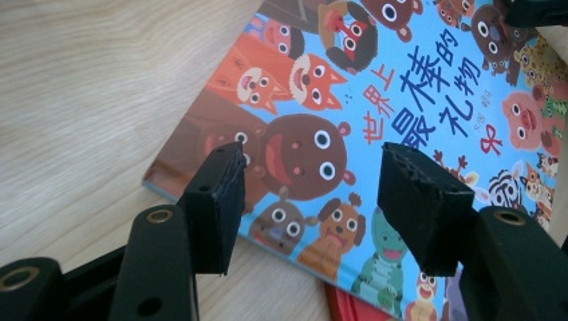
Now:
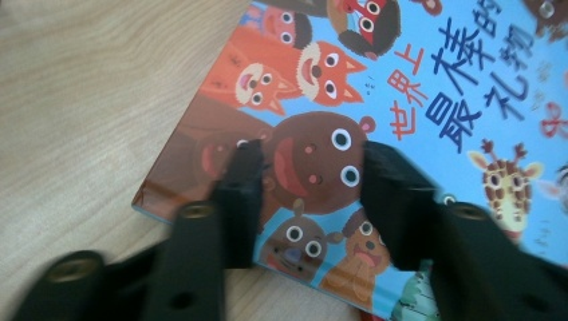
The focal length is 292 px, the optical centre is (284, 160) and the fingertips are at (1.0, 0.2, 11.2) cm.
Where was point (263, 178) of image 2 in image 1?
[254, 167]
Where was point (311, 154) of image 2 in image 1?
[297, 149]
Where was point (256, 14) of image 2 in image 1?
[259, 24]
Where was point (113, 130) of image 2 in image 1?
[122, 113]
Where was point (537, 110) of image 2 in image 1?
[478, 129]
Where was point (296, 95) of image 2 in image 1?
[288, 98]
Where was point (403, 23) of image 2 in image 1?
[380, 46]
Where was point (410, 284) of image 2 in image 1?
[369, 263]
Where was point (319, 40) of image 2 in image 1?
[310, 53]
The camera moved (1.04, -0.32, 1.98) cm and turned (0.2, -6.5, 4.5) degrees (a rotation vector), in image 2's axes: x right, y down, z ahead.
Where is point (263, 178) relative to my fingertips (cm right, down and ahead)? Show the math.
Match in image 1: (254, 167)
Lens distortion: small
With the camera's turn undone = (254, 167) rotated by (-0.2, 6.5, -4.5) degrees = (288, 169)
Parallax in x = 288 - 263 = 25 px
Pixels from centre = 288 - 284 = 4 px
Depth = (focal length * move right - pixels from centre * move ahead) / parallax = (292 * 1.04 - 4 * 1.98) / 25 = (303.68 - 7.92) / 25 = 295.76 / 25 = 11.8 cm
Right of the camera = (x - centre x) * depth / focal length = (263 - 284) * 11.8 / 292 = -0.8 cm
Down from the camera = (y - centre y) * depth / focal length = (178 - 160) * 11.8 / 292 = 0.7 cm
Offset = (right, down, depth) - fingertips = (-0.8, 0.7, 11.8) - (1.0, 0.2, 11.2) = (-1.8, 0.5, 0.6) cm
Would the fingertips close on that exact spot? yes
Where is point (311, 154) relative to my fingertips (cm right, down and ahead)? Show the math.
Match in image 1: (297, 149)
Lens distortion: small
With the camera's turn undone = (297, 149) rotated by (-0.2, 6.5, -4.5) degrees = (330, 148)
Parallax in x = 330 - 311 = 19 px
Pixels from centre = 330 - 284 = 46 px
Depth = (focal length * move right - pixels from centre * move ahead) / parallax = (292 * 1.04 - 46 * 1.98) / 19 = (303.68 - 91.08) / 19 = 212.6 / 19 = 11.2 cm
Right of the camera = (x - centre x) * depth / focal length = (311 - 284) * 11.2 / 292 = 1.0 cm
Down from the camera = (y - centre y) * depth / focal length = (154 - 160) * 11.2 / 292 = -0.2 cm
Offset = (right, down, depth) - fingertips = (1.0, -0.2, 11.2) - (1.0, 0.2, 11.2) = (0.0, -0.4, 0.0) cm
Would the fingertips close on that exact spot? yes
